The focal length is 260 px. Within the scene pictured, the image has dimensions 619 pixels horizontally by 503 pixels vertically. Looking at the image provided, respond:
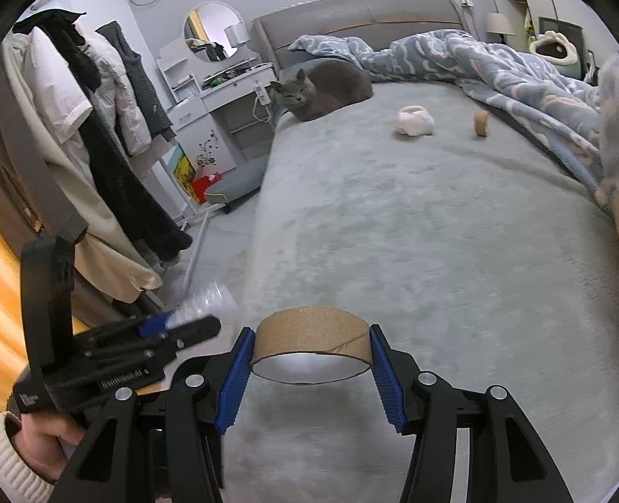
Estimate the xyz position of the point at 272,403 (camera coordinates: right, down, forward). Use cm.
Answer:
(-2.6, 10.3, 15.0)

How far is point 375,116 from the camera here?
499 millimetres

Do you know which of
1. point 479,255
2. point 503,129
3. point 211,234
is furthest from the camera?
point 211,234

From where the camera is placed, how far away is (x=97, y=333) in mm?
147

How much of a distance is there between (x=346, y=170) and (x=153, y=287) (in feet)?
1.88

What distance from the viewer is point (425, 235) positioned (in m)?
0.21

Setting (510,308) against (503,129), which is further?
(503,129)

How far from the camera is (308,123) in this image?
612mm

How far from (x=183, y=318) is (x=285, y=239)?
0.14 m

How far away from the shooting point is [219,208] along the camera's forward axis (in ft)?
4.44

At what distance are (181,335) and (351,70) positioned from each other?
2.622 ft

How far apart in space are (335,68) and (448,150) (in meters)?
0.53

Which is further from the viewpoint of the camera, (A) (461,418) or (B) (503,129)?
(B) (503,129)

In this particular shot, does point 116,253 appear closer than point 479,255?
No

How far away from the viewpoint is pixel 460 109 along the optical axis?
43.6 cm

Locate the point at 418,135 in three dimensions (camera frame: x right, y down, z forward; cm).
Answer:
(18.1, -19.6, 36.4)

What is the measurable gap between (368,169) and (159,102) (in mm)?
1011

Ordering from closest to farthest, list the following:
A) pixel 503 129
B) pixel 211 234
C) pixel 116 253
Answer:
pixel 503 129 → pixel 116 253 → pixel 211 234

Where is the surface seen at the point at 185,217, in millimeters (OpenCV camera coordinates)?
(-739, -211, 1380)

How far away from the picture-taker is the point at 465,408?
0.194 ft

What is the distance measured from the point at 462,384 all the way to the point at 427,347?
35 millimetres

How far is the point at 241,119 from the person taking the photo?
1628 mm

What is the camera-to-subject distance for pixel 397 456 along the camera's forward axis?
0.10 meters
